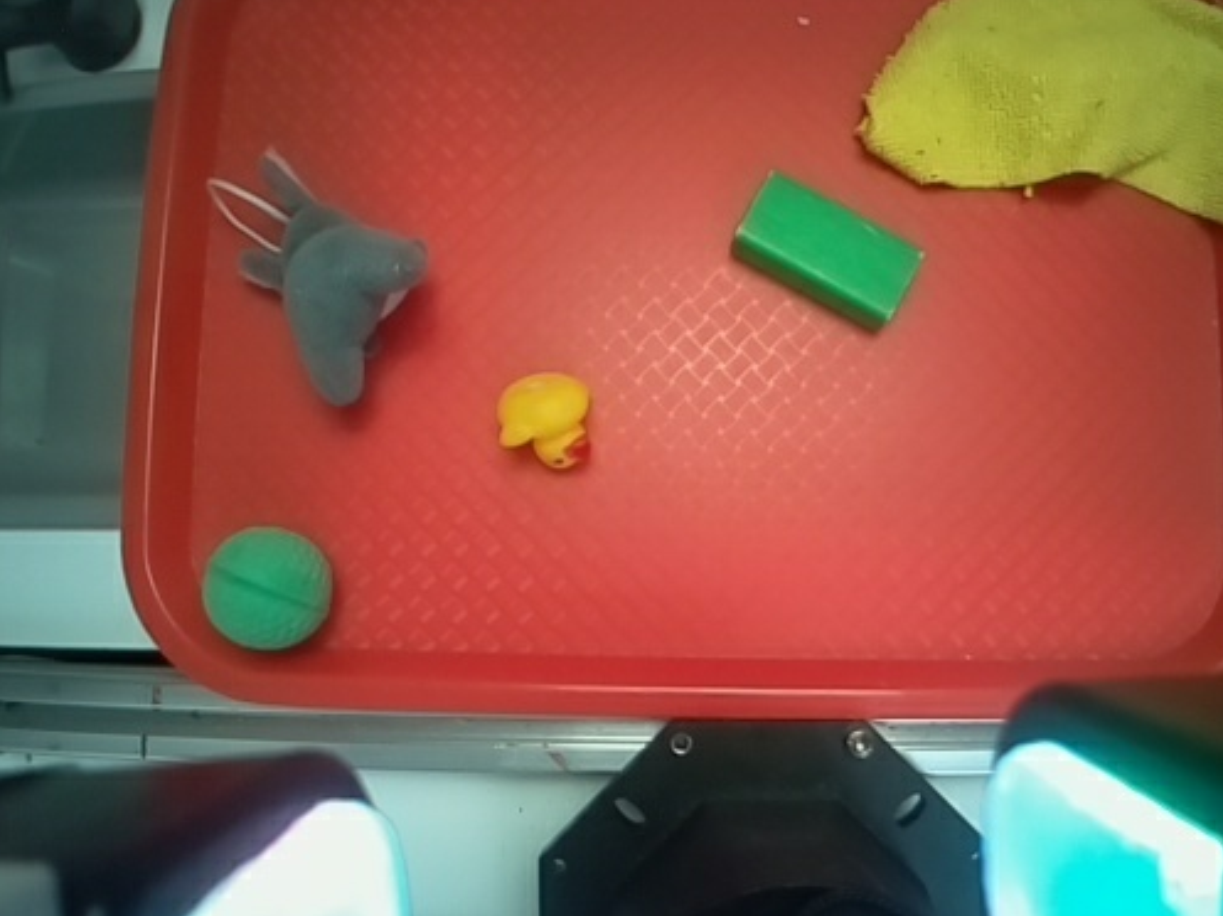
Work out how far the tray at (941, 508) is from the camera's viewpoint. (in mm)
286
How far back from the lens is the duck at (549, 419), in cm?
25.8
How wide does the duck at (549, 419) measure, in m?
0.028
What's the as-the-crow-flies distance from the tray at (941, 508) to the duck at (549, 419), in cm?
13.8
